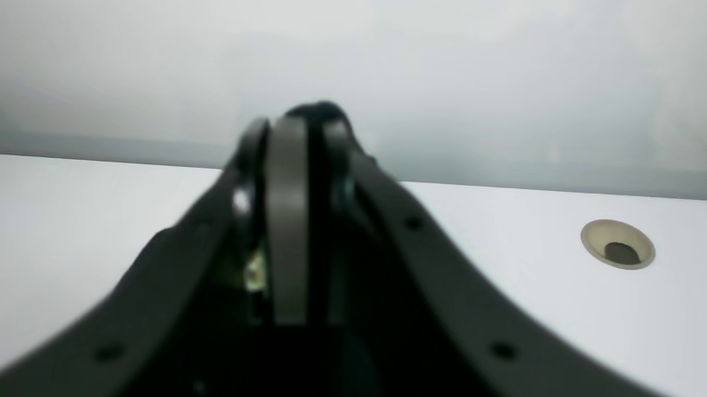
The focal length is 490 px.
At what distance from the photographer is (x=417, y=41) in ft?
1.83

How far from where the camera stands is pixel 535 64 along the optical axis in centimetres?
56.4

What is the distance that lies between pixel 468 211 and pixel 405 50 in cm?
19.9

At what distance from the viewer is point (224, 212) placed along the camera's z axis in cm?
8.8

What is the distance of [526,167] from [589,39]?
0.576 feet

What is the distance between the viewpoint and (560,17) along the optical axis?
528 mm

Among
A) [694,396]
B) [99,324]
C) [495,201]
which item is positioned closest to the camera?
[99,324]

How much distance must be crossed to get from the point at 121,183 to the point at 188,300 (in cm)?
63.0

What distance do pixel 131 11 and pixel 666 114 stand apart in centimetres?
64.2

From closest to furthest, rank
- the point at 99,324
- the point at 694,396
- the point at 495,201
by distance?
1. the point at 99,324
2. the point at 694,396
3. the point at 495,201

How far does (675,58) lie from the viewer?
1.796ft

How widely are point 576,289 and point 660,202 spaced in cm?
17.1

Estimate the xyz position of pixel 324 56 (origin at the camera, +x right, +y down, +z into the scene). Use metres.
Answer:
(-0.037, -0.171, 0.579)

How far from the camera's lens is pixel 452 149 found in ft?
2.13

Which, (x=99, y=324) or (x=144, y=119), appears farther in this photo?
(x=144, y=119)

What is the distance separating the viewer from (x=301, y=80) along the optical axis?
0.60 meters

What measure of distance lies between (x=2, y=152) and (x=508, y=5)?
769mm

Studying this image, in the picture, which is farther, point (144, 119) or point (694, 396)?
point (144, 119)

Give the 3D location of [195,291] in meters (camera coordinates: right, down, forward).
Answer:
(-0.023, 0.013, 0.069)

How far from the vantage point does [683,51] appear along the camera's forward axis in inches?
21.30

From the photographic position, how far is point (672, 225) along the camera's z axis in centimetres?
54.5

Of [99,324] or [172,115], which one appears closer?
[99,324]

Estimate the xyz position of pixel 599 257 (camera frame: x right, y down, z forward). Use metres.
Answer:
(0.244, 0.058, 0.515)
